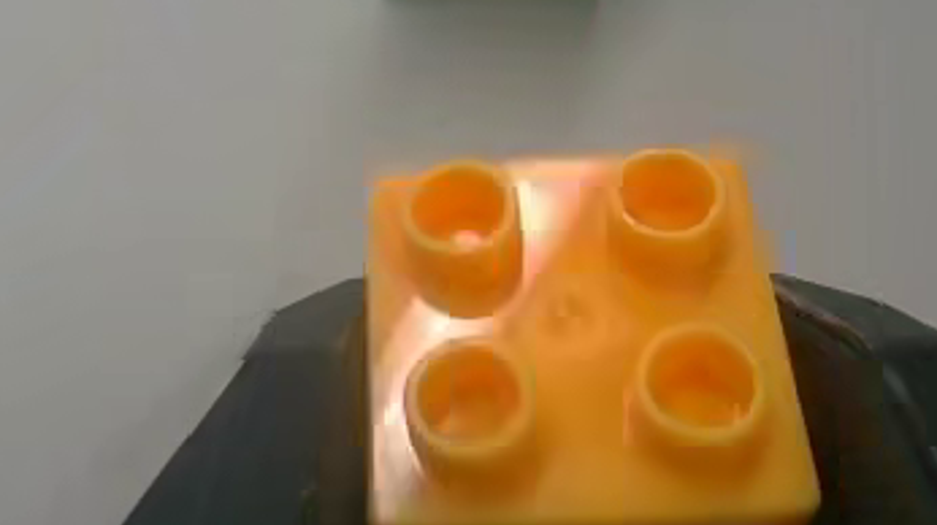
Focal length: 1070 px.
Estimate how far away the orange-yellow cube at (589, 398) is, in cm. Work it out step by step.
Actual span ≈ 3.1 cm
Opposite edges: (372, 413), (791, 385)
Span in pixels = √((791 - 372)² + (413 - 385)²) = 420 px
Distance from the camera = focal length × actual span / span in pixels = 1070 × 3.1 / 420 = 7.9 cm
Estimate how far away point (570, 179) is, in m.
0.089
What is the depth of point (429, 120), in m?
0.144
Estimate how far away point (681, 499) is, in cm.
7.4
